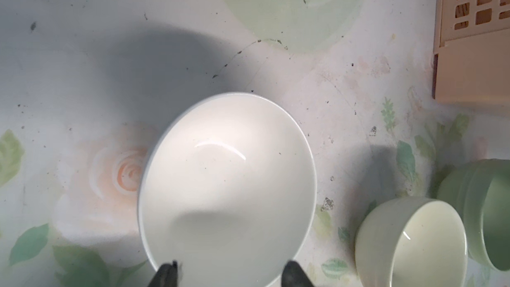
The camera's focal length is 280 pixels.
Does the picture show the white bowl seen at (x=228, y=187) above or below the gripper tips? In the picture, the white bowl seen at (x=228, y=187) is above the gripper tips.
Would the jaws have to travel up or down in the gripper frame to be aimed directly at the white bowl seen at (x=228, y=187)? You'd move down.
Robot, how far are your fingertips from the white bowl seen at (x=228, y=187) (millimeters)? Looks like 130 millimeters.
